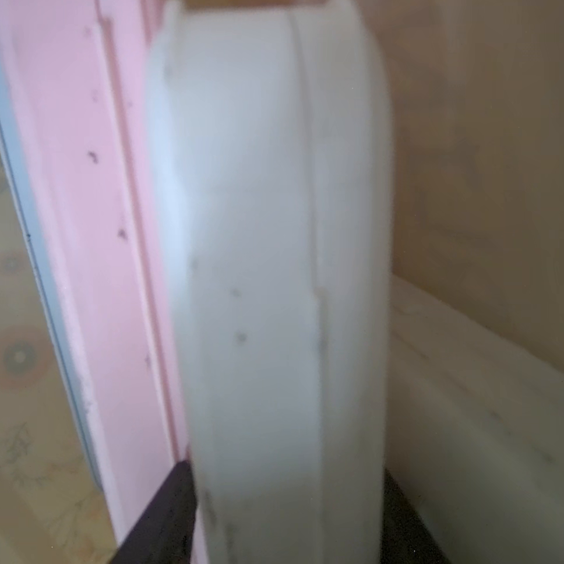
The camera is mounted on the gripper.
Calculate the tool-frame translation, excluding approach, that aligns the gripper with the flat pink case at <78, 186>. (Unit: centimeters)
It's 3.9 cm to the left and 6.6 cm up.
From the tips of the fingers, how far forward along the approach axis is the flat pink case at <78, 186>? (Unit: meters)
Approx. 0.010 m.
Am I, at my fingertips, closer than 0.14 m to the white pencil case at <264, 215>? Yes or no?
Yes.
